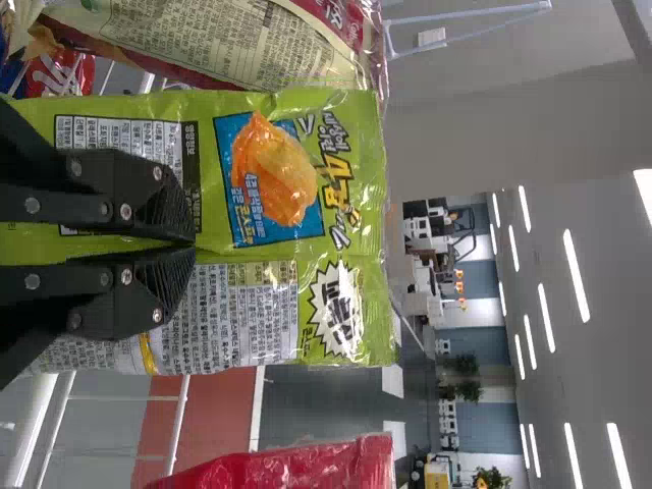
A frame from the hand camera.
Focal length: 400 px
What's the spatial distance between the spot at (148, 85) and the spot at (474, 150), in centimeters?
175.8 centimeters
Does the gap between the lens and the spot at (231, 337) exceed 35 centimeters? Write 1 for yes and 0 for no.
0
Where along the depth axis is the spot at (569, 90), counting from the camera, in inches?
60.2 inches
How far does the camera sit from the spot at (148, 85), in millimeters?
326 millimeters
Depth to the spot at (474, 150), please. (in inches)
73.0 inches
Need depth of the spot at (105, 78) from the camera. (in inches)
11.3 inches
